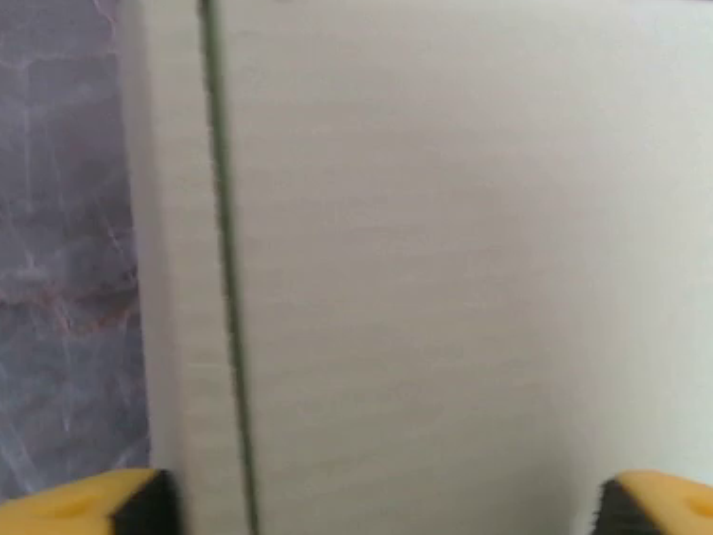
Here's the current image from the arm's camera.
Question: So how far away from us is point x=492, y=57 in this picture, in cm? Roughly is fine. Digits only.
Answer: 9

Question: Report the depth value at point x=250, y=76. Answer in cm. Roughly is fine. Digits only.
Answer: 8

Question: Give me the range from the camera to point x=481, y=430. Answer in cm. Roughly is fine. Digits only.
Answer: 10

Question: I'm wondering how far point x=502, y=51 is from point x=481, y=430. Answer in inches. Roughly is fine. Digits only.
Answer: 2

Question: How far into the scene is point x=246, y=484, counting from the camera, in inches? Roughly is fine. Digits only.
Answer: 3

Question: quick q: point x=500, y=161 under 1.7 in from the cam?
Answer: Nope

